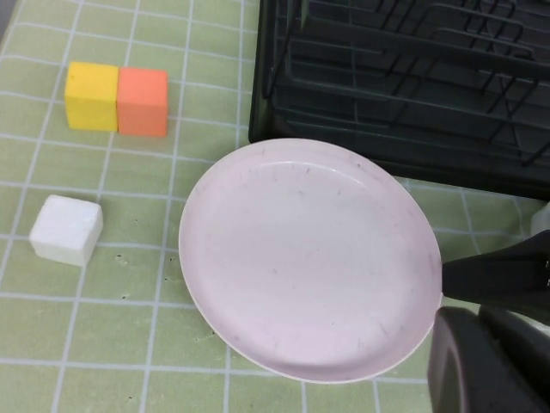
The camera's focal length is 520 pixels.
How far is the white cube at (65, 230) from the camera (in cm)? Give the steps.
Physical span ~ 4.3 cm
Edges: (58, 262), (74, 198)
Span in the image = sqrt((74 - 58)**2 + (262 - 198)**2) = 66 px
Depth = focal length * physical span / span in the image = 520 * 4.3 / 66 = 33.9 cm
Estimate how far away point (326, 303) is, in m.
0.37
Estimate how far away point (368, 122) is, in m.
0.43
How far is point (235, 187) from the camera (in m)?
0.41
